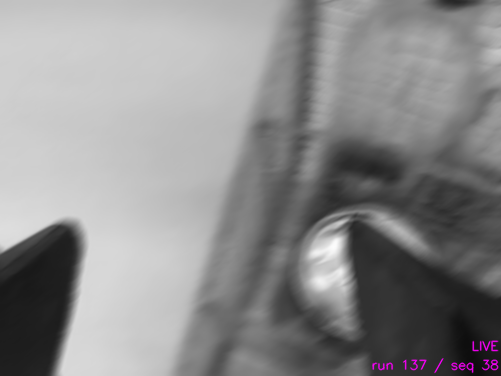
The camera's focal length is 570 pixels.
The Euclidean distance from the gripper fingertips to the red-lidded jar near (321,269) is 4 inches.
